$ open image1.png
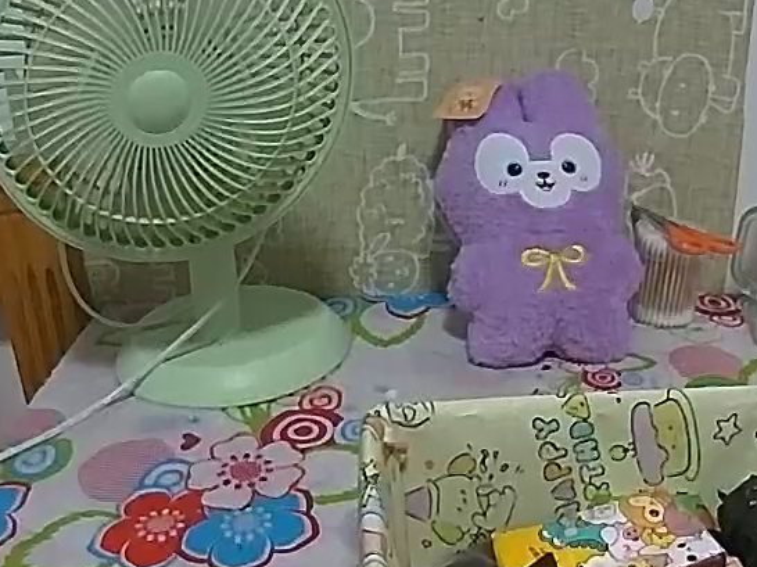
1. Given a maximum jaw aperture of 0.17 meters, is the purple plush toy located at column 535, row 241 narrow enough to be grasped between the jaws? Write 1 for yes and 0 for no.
1
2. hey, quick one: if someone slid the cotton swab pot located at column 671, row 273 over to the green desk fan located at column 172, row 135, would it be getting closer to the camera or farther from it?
closer
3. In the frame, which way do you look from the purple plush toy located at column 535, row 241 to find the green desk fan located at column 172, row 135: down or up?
up
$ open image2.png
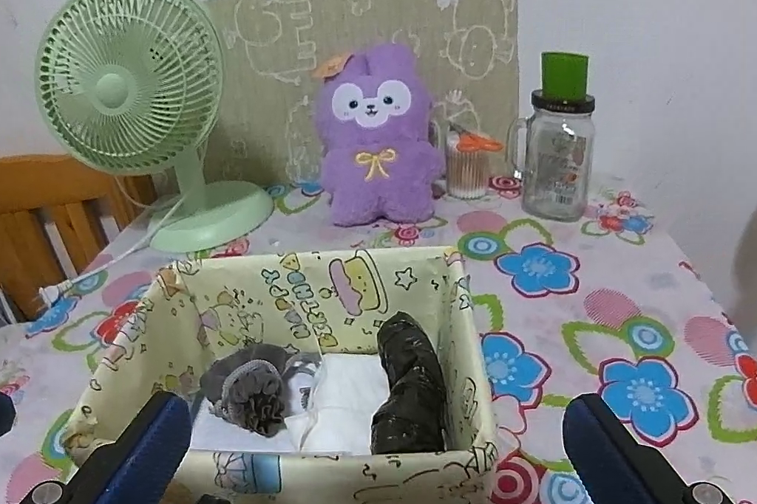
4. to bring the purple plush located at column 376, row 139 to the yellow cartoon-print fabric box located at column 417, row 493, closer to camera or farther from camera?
closer
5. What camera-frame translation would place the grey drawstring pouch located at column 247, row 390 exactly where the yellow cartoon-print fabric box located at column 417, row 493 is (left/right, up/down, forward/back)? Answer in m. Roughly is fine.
right 0.09; down 0.01; back 0.10
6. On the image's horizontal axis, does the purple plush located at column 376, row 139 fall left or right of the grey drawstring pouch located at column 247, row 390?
right
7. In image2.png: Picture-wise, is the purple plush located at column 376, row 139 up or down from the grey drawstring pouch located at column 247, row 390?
up
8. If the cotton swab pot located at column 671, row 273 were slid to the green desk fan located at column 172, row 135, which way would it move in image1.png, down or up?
up
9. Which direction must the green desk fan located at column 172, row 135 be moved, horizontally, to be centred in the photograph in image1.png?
right
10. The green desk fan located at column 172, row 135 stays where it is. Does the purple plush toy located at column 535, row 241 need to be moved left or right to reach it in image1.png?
left
